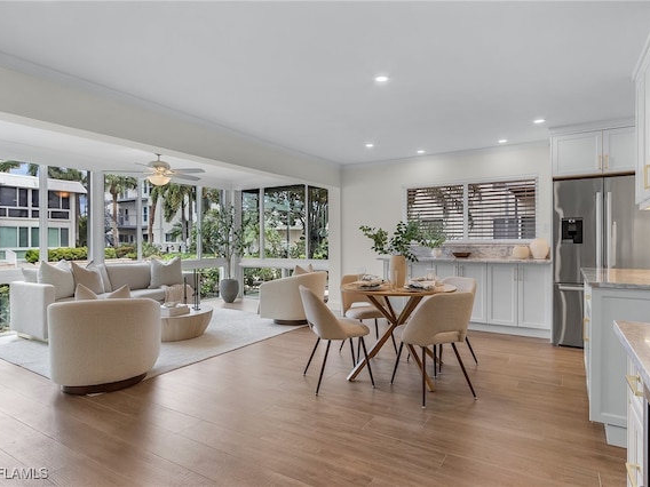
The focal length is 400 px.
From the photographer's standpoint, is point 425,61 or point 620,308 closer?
point 620,308

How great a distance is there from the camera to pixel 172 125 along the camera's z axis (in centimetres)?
407

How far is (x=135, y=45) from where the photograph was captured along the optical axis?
269cm

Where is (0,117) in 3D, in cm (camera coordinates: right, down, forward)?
(-239, -93, 299)

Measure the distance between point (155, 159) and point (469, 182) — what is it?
5.03 metres

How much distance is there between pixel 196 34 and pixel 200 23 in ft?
0.49

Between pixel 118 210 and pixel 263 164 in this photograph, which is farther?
pixel 118 210

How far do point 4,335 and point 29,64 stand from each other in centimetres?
411

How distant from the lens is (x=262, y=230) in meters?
8.71

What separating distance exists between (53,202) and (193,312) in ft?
9.95

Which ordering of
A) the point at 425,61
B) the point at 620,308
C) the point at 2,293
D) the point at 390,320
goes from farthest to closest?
the point at 2,293 → the point at 390,320 → the point at 425,61 → the point at 620,308

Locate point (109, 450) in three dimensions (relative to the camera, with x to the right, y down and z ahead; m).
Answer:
(-1.28, 1.23, 2.38)

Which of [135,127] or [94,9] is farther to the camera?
[135,127]

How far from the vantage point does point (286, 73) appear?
3.14m

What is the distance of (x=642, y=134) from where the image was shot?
2.72 m

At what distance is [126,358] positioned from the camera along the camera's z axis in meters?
3.34

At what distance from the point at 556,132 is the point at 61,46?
489 cm

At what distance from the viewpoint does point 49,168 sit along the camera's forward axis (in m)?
6.03

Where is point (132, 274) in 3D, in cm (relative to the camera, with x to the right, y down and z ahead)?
(-314, 51, 656)

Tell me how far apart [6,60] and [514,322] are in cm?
569

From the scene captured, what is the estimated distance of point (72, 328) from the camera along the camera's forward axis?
316 cm

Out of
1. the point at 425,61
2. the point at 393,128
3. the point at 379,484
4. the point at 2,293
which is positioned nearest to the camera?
the point at 379,484

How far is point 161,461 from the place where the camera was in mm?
2264
